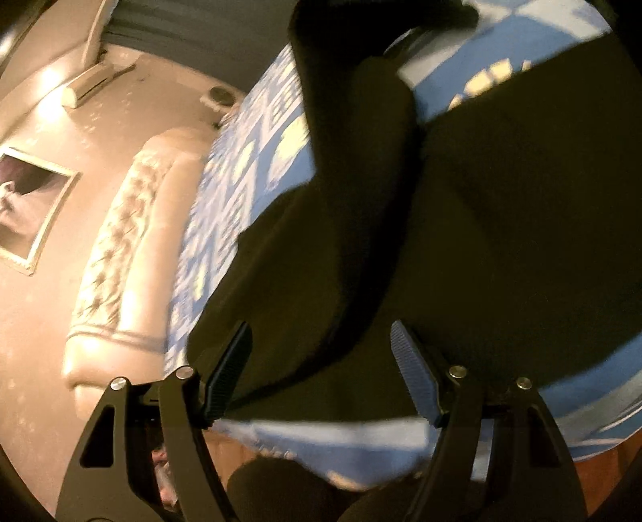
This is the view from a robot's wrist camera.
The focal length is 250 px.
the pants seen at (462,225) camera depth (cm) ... 11
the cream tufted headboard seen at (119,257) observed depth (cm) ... 93
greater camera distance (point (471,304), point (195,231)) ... point (195,231)
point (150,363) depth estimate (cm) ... 79
